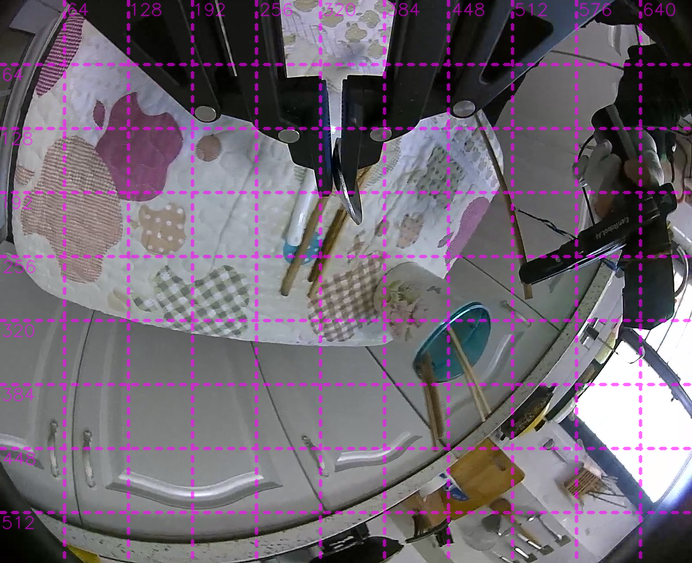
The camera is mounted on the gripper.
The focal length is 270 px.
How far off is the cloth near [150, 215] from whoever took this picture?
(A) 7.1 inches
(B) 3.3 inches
A
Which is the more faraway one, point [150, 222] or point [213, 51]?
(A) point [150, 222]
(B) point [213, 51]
A
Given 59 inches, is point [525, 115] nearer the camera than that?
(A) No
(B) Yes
B
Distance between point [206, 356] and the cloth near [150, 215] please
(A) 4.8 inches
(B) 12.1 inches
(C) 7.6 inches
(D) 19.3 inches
D
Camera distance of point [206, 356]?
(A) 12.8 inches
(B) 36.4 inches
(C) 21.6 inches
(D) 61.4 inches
C
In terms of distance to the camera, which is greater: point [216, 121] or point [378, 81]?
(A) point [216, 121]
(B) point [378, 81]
A
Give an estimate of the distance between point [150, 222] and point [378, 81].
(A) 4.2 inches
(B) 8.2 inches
B
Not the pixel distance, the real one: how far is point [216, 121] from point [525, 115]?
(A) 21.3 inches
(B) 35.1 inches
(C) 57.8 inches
B
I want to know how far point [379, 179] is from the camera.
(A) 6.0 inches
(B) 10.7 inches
B
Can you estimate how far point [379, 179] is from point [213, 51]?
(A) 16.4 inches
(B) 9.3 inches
B
